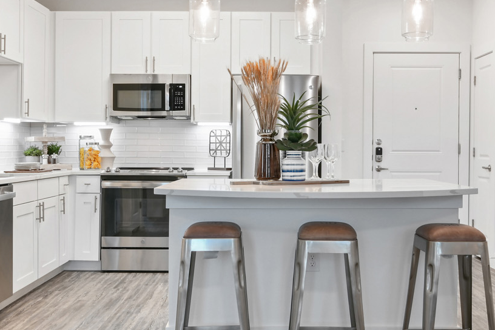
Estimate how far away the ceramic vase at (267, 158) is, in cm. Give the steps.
Endpoints: (266, 133), (267, 180)
True size ≈ 26.1 cm
Size in pixels = sqrt((267 - 266)^2 + (180 - 133)^2) = 47 px
Focal length ≈ 610 px
Distance = focal length * true size / size in pixels = 610 * 26.1 / 47 = 338.7 cm
